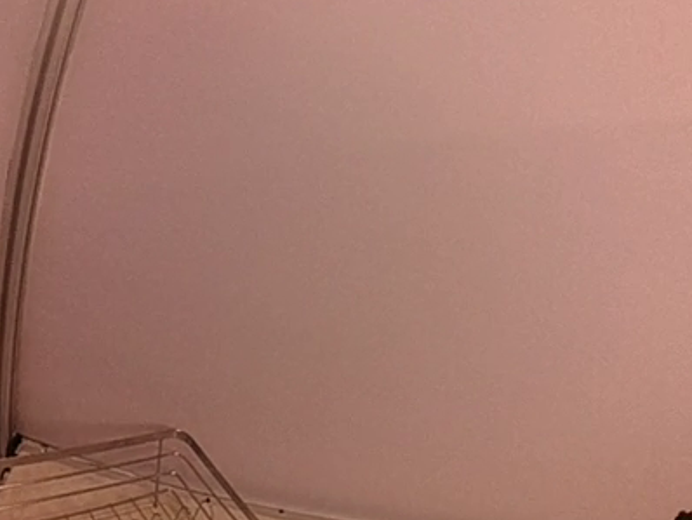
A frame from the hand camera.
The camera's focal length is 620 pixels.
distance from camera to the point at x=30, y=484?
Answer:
About 26.2 inches.
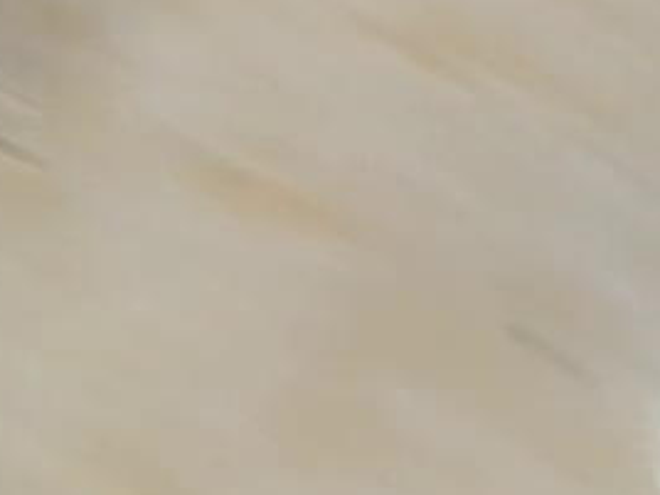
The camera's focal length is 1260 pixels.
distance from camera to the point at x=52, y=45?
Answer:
About 14.1 inches.
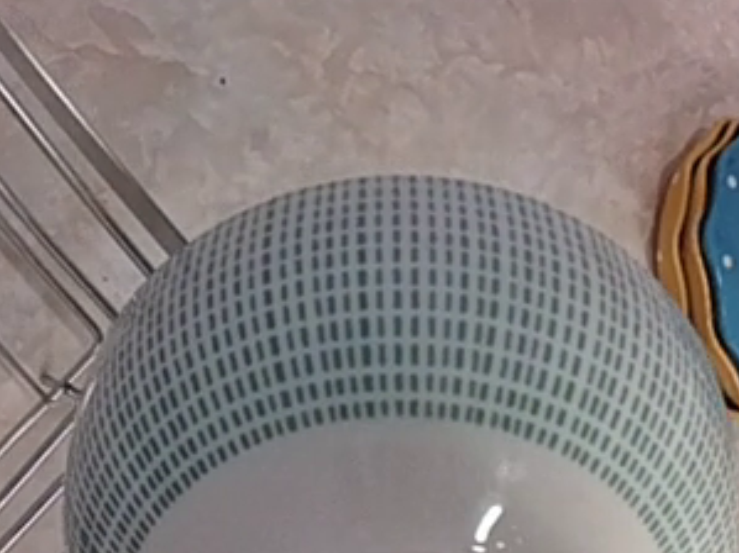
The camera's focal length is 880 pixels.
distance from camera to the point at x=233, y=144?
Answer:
About 13.6 inches.
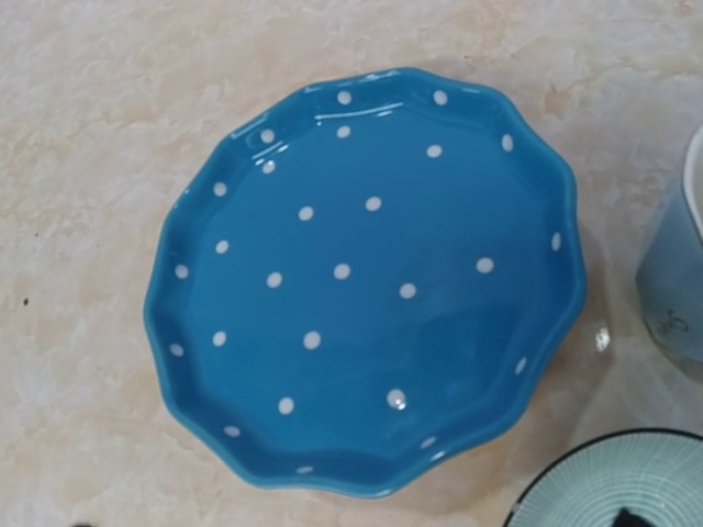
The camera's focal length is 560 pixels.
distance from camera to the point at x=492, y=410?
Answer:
About 7.5 inches.
